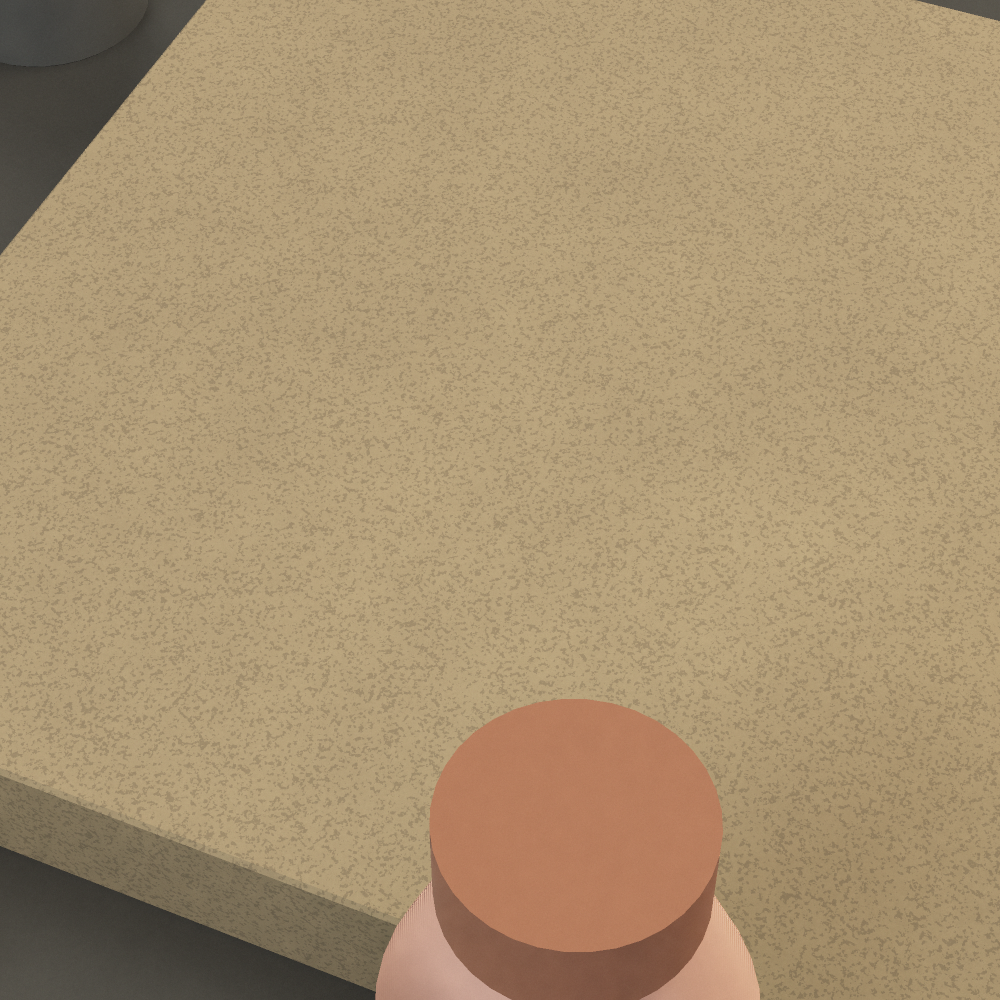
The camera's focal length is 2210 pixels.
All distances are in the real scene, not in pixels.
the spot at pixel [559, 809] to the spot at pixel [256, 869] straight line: 126 mm
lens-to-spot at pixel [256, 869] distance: 341 mm
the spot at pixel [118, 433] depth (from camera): 398 mm
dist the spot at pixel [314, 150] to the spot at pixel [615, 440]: 97 mm
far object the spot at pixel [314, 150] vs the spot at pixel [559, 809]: The spot at pixel [314, 150]
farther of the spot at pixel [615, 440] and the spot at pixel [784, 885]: The spot at pixel [615, 440]
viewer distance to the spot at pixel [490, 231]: 431 mm
